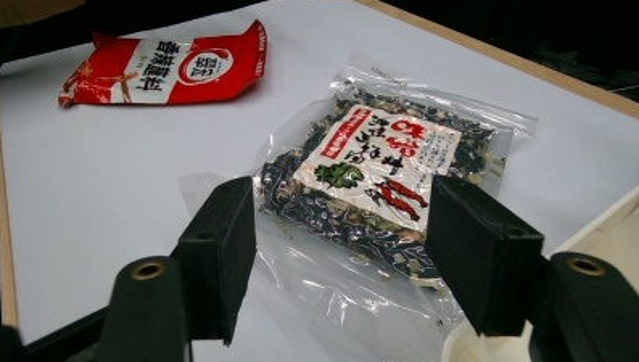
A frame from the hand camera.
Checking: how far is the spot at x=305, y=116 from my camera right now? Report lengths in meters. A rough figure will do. 0.32
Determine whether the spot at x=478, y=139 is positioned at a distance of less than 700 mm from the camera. Yes
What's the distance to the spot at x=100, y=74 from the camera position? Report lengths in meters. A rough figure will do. 0.37
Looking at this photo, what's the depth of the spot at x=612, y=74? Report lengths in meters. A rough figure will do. 1.71
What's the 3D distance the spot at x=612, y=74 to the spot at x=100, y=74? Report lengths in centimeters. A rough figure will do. 217
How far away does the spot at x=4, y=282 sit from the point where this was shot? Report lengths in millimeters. 220
